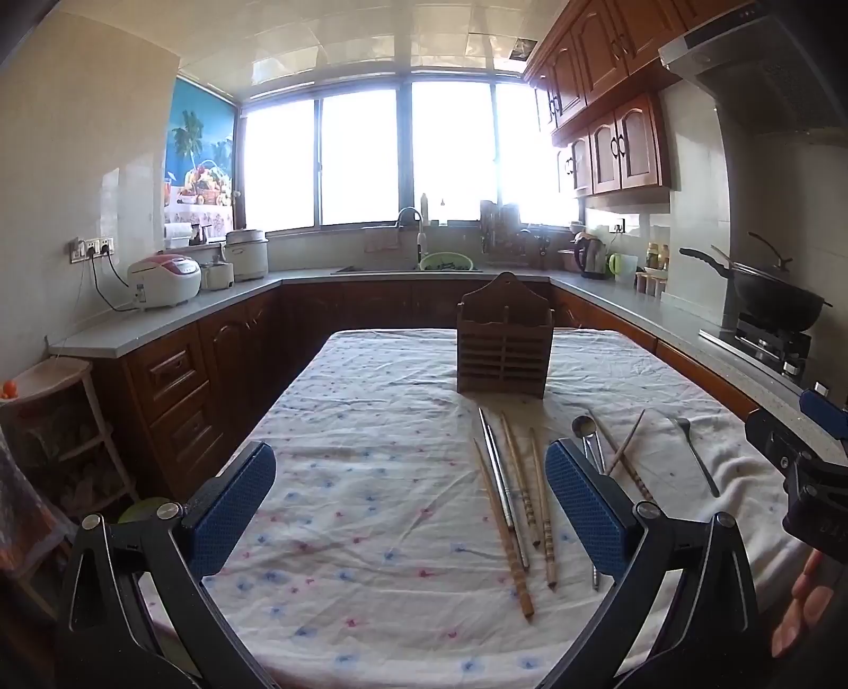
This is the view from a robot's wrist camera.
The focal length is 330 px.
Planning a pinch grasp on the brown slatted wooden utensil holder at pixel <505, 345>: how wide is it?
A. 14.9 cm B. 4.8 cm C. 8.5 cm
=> A. 14.9 cm
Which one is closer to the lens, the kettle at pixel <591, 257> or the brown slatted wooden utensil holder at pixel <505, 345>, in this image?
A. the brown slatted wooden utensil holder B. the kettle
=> A. the brown slatted wooden utensil holder
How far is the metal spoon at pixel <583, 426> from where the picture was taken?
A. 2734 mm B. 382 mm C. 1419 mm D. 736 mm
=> B. 382 mm
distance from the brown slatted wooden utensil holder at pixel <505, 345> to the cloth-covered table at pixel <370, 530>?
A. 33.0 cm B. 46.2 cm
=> A. 33.0 cm
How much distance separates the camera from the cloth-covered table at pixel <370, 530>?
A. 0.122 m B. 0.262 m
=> B. 0.262 m
